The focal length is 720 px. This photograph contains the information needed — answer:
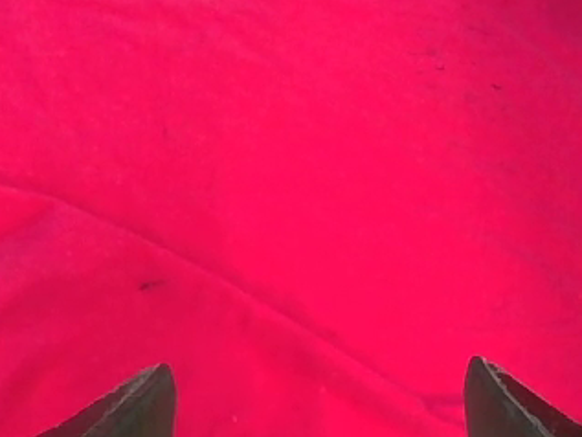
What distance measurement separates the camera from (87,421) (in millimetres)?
110

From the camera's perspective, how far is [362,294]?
40.8 centimetres

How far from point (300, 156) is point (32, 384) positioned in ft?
0.649

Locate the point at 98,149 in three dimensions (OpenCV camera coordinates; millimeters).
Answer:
(-102, -36, 391)

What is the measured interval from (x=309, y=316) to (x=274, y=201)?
0.070 meters

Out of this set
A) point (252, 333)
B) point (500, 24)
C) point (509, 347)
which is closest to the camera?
point (252, 333)

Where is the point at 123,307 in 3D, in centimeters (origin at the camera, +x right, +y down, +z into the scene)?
(-8.2, 4.4, 35.5)

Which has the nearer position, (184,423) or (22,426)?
(22,426)

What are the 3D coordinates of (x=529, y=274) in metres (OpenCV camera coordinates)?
(0.153, 0.036, 0.454)

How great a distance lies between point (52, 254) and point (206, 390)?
10.0 centimetres

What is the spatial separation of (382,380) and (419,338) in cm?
3.9

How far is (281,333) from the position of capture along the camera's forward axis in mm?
378

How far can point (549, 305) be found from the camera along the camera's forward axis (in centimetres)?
44.9

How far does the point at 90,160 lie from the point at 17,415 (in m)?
0.137

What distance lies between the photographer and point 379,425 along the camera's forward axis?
377 mm

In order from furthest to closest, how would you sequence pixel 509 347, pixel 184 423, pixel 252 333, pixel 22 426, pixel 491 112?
pixel 491 112
pixel 509 347
pixel 252 333
pixel 184 423
pixel 22 426

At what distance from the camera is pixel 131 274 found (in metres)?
0.363

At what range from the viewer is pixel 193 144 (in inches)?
16.24

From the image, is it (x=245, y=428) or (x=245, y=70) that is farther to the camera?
(x=245, y=70)

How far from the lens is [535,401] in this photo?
0.113 m

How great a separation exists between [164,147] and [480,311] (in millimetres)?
209

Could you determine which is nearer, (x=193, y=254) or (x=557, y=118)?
(x=193, y=254)

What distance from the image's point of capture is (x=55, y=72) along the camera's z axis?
0.402 m
